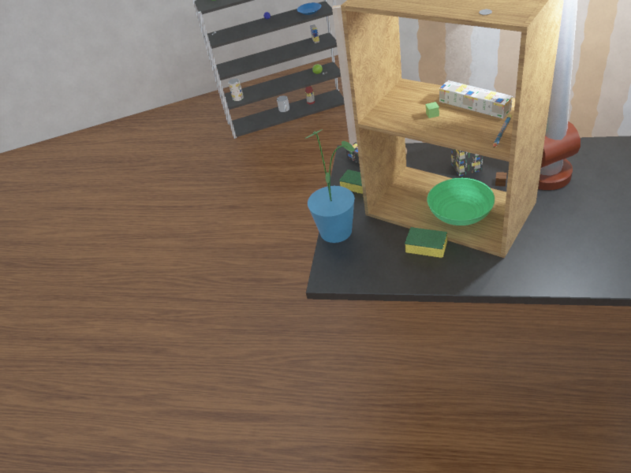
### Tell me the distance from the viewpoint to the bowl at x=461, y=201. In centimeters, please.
172

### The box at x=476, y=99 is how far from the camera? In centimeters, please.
148

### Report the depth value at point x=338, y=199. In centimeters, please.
165

